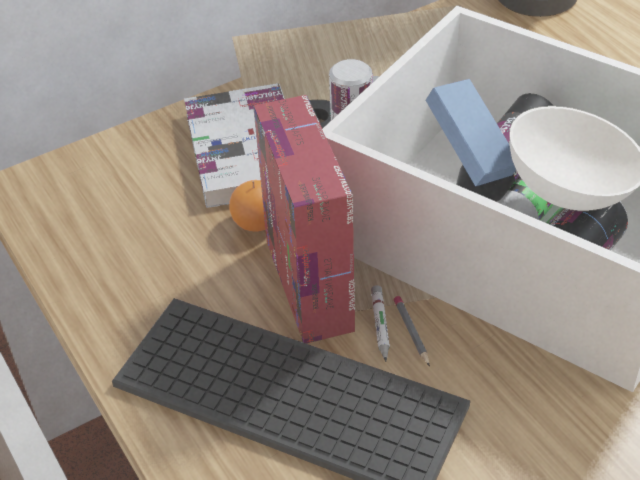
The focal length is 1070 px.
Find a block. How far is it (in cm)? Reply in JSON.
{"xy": [472, 131], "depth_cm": 120.2}
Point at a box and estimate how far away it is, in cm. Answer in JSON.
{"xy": [307, 217], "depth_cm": 105.2}
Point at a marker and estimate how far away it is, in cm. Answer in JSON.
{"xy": [380, 320], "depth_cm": 119.0}
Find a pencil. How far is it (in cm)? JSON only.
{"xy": [411, 329], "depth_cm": 118.5}
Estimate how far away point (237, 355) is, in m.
1.157
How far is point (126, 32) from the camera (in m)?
1.596
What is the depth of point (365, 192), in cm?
118.9
